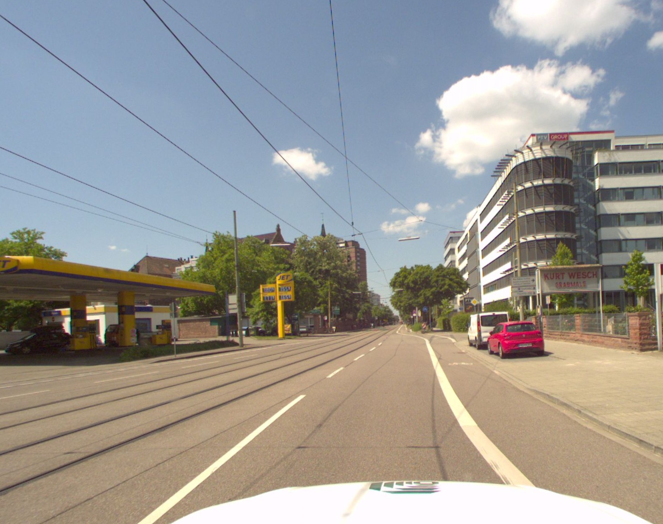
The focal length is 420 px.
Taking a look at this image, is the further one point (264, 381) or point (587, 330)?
point (587, 330)

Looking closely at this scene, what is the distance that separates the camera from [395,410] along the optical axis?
699cm

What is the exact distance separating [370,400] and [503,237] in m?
54.0

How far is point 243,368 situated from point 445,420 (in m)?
11.8

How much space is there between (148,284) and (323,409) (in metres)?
28.9

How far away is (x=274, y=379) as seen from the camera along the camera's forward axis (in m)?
12.6

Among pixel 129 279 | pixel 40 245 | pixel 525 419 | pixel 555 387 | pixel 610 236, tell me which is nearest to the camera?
pixel 525 419

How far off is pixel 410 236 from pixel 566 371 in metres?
23.9

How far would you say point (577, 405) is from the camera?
20.6 feet

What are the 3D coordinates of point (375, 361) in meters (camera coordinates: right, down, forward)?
(1.86, 4.03, 16.88)

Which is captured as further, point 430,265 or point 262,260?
point 262,260

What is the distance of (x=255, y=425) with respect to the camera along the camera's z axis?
6513mm

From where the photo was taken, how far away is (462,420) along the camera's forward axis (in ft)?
19.5

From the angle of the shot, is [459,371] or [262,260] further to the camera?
[262,260]

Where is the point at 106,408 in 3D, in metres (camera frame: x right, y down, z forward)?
(-4.54, 3.02, 9.25)

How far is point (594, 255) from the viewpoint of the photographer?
4809 centimetres

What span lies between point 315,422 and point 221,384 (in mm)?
6518

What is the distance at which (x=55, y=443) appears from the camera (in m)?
6.46

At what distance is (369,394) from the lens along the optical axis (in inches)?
346

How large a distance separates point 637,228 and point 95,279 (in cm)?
5417

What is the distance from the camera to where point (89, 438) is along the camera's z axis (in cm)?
666

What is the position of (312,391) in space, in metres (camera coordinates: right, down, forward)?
(-0.38, 2.92, 9.58)

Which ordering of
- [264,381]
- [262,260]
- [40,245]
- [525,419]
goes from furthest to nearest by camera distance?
[262,260] > [40,245] > [264,381] > [525,419]
